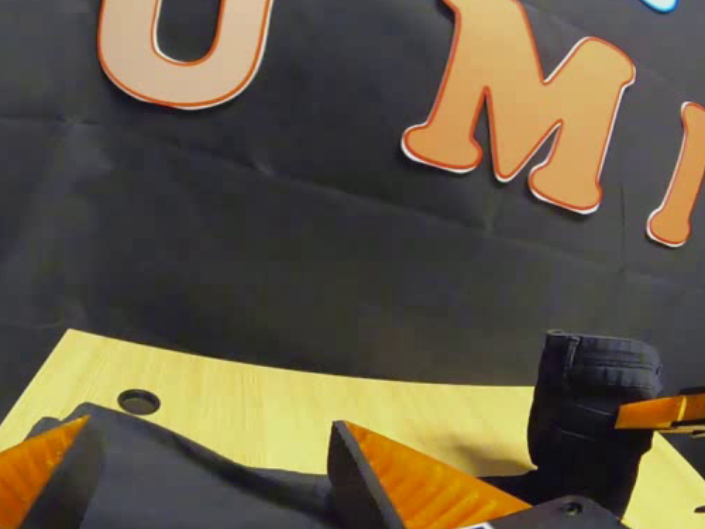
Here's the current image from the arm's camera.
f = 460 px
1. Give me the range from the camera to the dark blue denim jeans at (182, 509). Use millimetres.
370
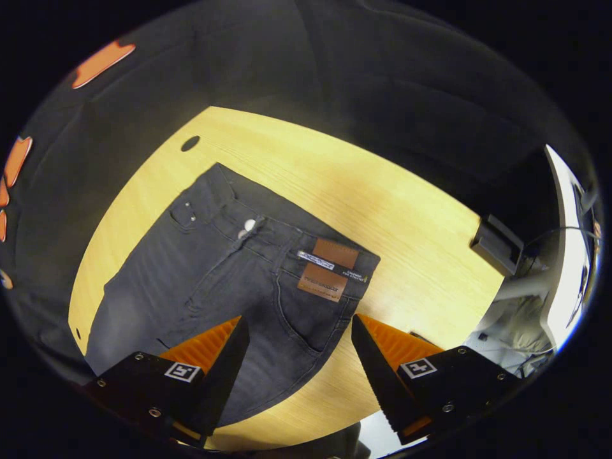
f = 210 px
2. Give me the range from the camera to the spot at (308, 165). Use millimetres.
278
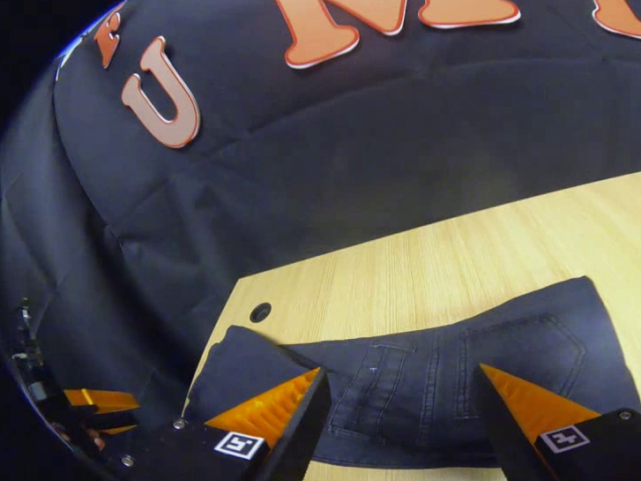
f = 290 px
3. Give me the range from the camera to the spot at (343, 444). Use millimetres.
209
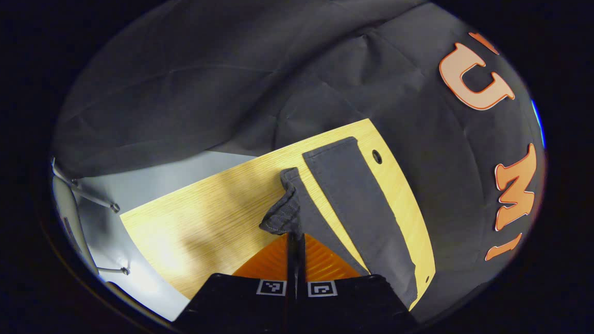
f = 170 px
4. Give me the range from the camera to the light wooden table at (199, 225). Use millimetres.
191
